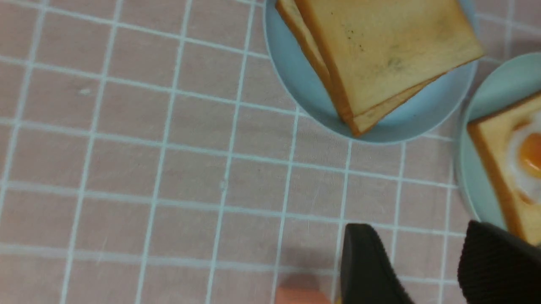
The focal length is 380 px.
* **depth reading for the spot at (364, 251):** 9.7 centimetres
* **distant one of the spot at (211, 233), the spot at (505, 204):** the spot at (505, 204)
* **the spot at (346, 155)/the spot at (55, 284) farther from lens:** the spot at (346, 155)
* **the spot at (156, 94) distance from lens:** 29.3 centimetres
